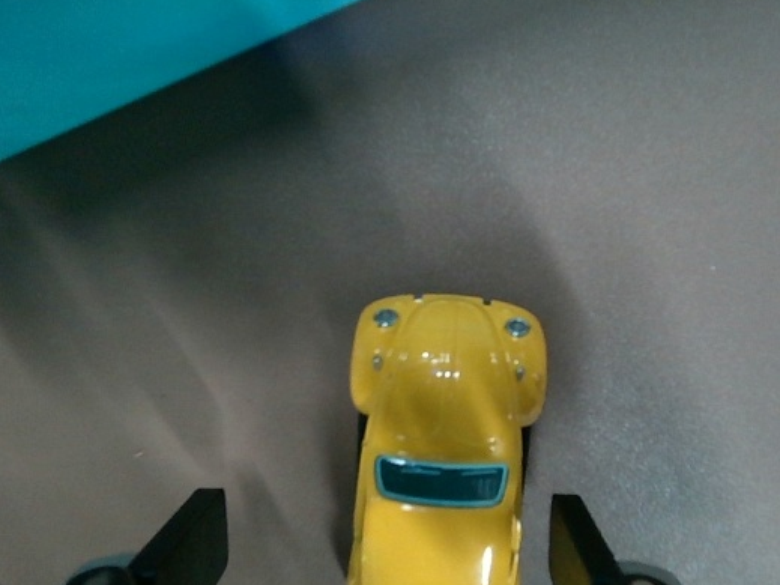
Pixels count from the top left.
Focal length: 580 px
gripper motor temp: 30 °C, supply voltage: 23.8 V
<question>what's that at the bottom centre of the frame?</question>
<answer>a yellow toy car</answer>
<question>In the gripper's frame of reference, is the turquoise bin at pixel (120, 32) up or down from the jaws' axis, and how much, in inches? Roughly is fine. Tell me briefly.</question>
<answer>Should be 5 inches up.</answer>
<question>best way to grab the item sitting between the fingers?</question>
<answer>gently, by its two sides</answer>
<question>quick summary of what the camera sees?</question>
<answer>A yellow toy car sits on a grey surface between two dark gripper fingers, with part of a turquoise object at the top left.</answer>
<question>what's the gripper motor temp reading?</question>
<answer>30 °C</answer>
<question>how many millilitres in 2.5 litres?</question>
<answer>2.5 litres is 2500 millilitres.</answer>
